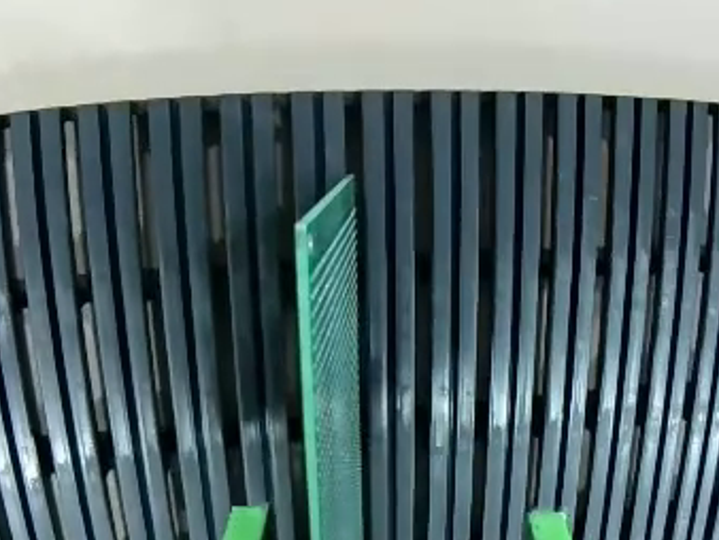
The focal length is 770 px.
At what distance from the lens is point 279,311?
0.177 meters

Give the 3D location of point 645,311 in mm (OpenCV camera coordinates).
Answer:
(76, 10, 191)

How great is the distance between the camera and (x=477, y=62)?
19.3cm

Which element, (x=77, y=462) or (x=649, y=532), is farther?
(x=649, y=532)

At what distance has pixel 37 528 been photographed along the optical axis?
6.94 inches

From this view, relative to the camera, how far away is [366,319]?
181 mm

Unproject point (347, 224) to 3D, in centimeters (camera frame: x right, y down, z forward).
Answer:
(-0.3, -1.0, 16.6)

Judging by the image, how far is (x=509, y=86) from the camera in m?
0.196

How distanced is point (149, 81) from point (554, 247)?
0.356ft

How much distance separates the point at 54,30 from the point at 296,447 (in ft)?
0.399

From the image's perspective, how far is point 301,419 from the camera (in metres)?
0.184

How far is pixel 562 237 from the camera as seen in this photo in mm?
183

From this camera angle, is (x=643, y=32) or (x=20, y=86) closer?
(x=20, y=86)

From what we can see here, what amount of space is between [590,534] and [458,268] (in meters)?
0.092

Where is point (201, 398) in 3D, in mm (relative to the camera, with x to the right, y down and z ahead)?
(-38, 31, 179)

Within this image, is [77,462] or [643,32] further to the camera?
[643,32]

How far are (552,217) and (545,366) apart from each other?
0.039 metres

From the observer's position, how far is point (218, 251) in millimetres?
175

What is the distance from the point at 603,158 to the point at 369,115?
0.200ft

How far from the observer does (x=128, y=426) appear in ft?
0.575

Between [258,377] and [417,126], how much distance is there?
0.070 metres
